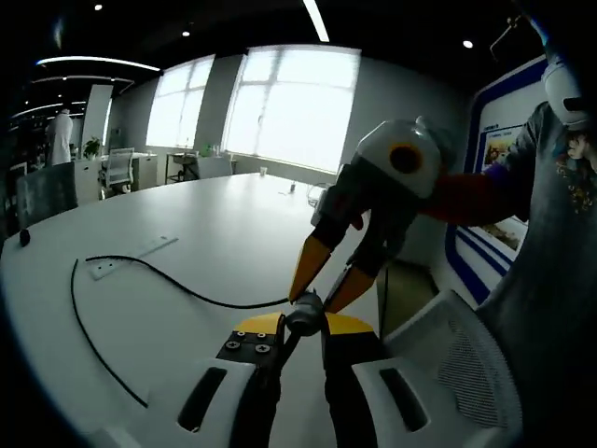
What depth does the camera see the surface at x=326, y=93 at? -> Roughly 212.9 cm.
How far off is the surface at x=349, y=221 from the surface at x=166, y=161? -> Close to 366.2 cm.
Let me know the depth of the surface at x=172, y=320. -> 25.7 cm.
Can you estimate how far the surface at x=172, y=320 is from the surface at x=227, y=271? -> ~19.3 cm
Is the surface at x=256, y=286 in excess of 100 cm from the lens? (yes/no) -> No.
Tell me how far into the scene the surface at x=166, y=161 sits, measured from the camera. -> Its depth is about 271.0 cm.
